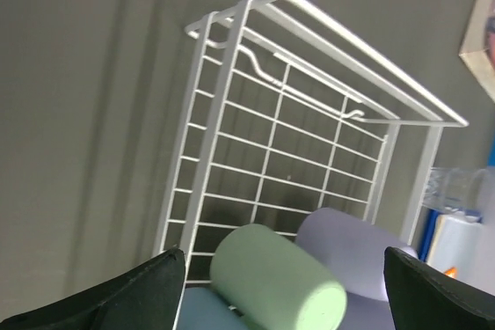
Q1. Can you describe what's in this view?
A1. A white wire rack sits at a tilt on a grey surface, with smooth rounded cup-like items in green, lavender and teal in it. Two dark gripper fingers reach in from the bottom corners. Some blurry items, including something clear and something blue and white, are at the right edge.

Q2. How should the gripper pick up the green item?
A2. Close the fingers gently around its sides and lift it clear of the wires without knocking the items beside it.

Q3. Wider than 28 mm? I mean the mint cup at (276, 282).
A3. Yes.

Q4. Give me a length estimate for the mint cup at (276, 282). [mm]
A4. Approx. 121 mm.

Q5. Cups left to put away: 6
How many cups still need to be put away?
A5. There are 6 cups left to put away.

